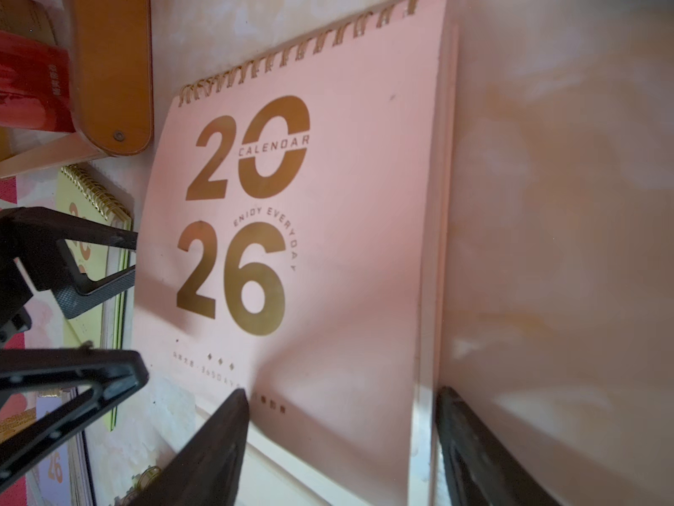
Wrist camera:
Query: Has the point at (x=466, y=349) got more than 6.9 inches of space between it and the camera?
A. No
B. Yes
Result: A.
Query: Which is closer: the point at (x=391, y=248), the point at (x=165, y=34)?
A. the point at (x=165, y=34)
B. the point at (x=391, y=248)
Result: B.
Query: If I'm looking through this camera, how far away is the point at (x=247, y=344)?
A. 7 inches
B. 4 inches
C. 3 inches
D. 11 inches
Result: B.
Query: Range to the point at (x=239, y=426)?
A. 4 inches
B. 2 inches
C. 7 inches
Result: A.
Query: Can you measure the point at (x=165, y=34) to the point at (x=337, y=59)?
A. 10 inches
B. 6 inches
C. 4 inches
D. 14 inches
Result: B.
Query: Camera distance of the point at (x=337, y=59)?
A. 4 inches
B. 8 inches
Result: A.
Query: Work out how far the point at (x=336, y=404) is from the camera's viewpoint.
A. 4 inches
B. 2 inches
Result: A.
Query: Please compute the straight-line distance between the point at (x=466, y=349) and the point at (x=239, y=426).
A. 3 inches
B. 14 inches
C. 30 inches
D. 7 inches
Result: A.
